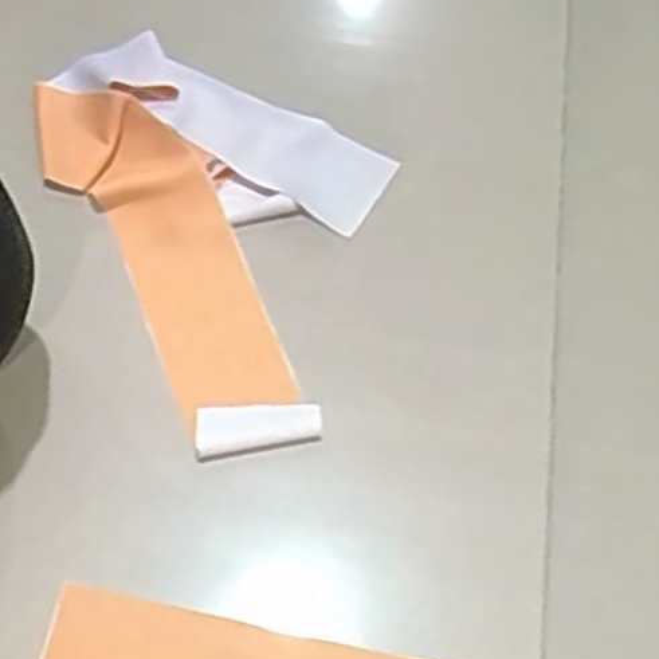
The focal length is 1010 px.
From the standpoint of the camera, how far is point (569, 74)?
0.603m

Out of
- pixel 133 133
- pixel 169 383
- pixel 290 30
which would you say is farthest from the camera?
pixel 290 30

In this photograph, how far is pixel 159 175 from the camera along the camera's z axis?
55.9 centimetres

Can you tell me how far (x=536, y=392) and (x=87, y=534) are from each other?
23.4 cm

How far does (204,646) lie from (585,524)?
0.212 meters

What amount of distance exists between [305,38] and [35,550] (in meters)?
0.394

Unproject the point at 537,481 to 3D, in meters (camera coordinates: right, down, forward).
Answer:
(0.101, 0.074, 0.502)

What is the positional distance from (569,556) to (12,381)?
299 millimetres

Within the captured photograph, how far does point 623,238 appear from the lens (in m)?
0.554

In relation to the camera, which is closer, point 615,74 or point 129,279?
point 129,279

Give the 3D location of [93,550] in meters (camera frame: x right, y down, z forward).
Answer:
(-0.115, 0.107, 0.481)

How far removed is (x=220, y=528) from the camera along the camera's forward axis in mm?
502

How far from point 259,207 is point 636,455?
239mm

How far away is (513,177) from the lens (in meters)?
0.579

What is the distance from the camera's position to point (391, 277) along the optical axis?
55.2 centimetres

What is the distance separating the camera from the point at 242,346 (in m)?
0.520

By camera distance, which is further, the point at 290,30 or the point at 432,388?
the point at 290,30

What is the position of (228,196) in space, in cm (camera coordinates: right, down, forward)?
(-5.7, -7.5, 56.7)

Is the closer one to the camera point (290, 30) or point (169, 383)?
point (169, 383)

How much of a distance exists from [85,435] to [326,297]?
5.86 inches

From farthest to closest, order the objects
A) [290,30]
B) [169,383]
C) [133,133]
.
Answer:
[290,30], [133,133], [169,383]

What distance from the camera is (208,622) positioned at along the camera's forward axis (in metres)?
0.442

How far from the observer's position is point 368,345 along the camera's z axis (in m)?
0.539
